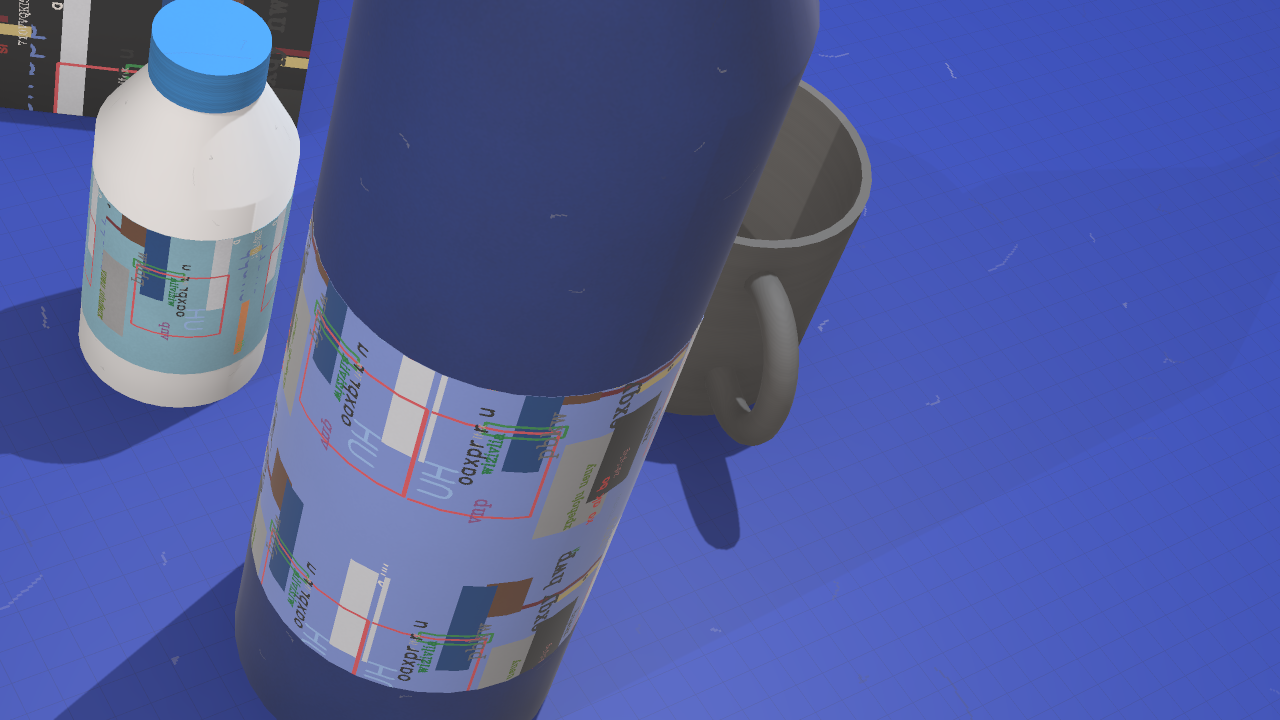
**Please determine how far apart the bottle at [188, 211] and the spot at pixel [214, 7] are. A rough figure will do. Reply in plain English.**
It comes to 5 cm.

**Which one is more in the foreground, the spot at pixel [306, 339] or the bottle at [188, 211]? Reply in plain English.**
The spot at pixel [306, 339] is in front.

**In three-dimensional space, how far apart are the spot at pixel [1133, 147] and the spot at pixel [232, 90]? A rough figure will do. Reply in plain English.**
39 cm or so.

